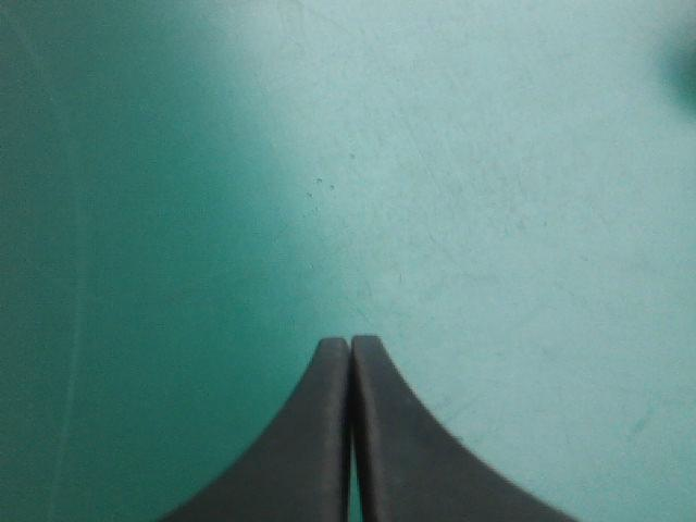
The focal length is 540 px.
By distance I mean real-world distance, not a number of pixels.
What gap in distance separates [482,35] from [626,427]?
0.894 ft

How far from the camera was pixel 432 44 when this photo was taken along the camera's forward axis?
394 millimetres

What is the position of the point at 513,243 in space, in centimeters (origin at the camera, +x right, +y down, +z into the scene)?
(10.4, 0.5, 32.9)

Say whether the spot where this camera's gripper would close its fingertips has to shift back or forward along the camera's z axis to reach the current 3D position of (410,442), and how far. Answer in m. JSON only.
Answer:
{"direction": "back", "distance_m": 0.044}

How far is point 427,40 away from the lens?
0.396m

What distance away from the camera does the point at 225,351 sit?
320 mm

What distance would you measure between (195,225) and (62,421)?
137mm

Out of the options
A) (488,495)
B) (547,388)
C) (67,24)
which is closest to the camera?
(488,495)

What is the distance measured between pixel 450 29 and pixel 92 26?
0.278 meters

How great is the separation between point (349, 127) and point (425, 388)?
7.12 inches

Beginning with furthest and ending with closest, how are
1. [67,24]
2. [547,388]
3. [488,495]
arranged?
[67,24] → [547,388] → [488,495]

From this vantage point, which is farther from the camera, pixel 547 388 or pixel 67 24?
pixel 67 24

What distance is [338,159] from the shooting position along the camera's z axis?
0.364 m

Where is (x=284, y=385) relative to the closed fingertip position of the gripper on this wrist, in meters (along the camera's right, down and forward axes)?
(-0.036, 0.055, 0.188)

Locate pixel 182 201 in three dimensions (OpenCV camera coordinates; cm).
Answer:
(-10.9, -2.2, 36.3)

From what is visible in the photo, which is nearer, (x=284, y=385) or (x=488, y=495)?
(x=488, y=495)

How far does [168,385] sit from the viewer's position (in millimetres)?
315

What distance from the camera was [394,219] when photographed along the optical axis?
34.3 cm

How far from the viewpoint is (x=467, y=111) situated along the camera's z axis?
0.369 m

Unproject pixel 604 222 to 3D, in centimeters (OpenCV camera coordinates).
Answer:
(15.8, -0.7, 32.9)

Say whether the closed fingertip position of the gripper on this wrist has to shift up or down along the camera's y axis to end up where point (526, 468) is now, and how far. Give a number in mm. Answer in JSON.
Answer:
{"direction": "down", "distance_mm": 89}

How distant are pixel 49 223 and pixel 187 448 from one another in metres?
0.180

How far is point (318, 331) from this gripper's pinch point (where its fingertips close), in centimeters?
20.2

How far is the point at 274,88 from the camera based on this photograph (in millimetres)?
392

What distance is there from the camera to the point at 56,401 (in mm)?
317

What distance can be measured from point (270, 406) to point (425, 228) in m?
0.141
